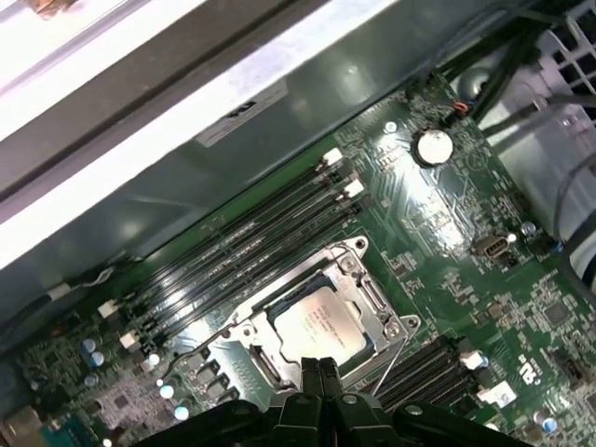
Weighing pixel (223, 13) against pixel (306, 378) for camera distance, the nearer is pixel (223, 13).
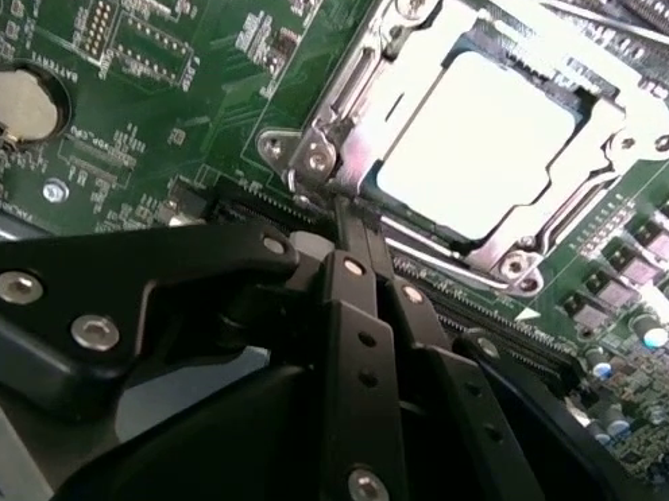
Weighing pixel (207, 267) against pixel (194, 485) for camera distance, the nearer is pixel (194, 485).
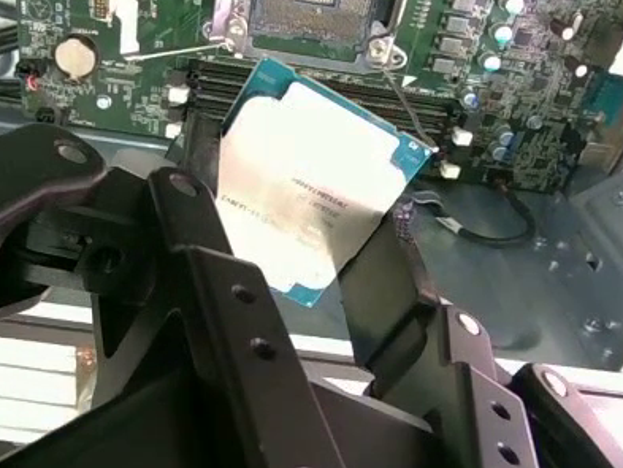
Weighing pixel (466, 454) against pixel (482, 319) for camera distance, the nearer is pixel (466, 454).
